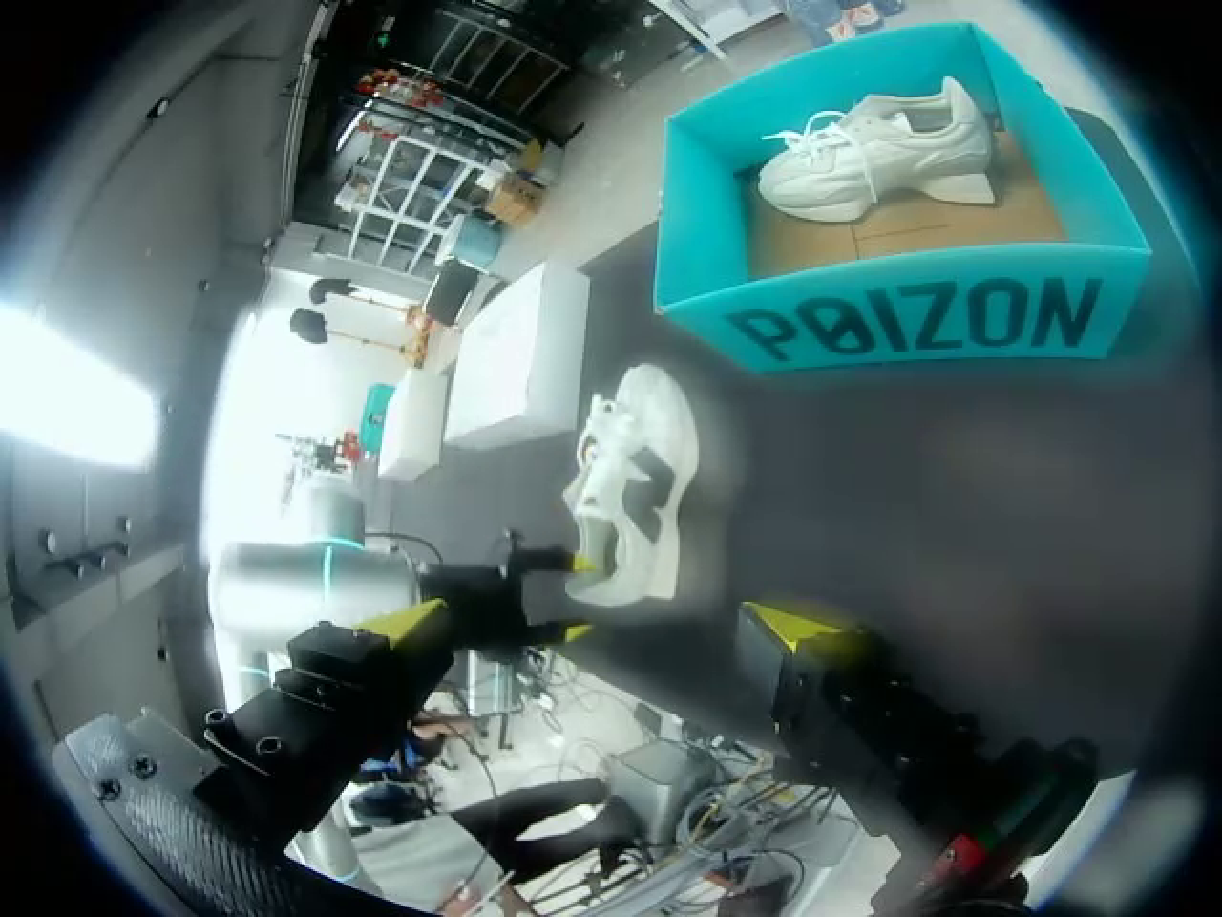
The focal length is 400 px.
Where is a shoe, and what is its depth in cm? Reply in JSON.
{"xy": [638, 447], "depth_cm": 43.9}
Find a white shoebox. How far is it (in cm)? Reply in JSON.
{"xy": [516, 390], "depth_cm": 62.1}
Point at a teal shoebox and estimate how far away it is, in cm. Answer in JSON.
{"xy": [736, 314], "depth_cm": 28.6}
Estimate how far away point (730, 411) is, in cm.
42.9
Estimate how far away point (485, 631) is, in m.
0.331
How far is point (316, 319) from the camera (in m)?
3.442
